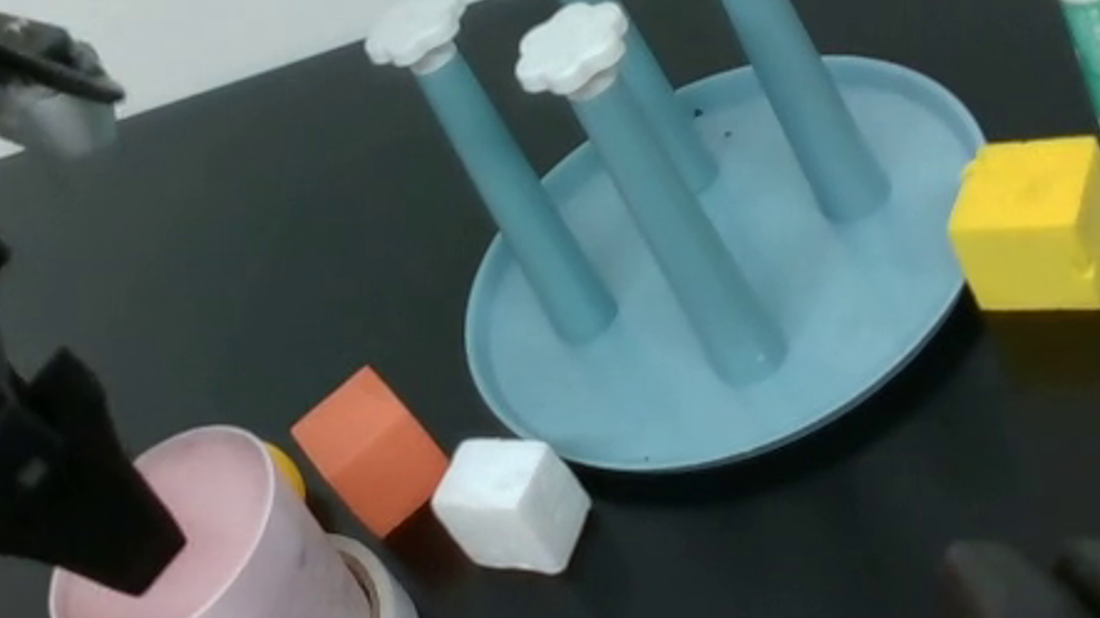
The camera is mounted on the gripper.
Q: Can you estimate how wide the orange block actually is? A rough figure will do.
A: 4 centimetres
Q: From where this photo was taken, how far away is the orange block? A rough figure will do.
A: 43 centimetres
